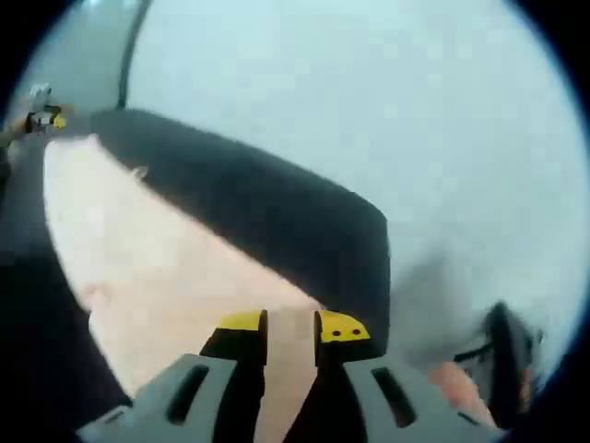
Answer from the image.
Which is nearer to us in this shot, the mat located at 277,212 or the towel located at 166,268? Pretty sure it's the towel.
Need depth of pixel 253,187 from the camera. About 32.9 cm from the camera.
Guess how far pixel 365,311 is from the lens. About 20.5 cm from the camera.
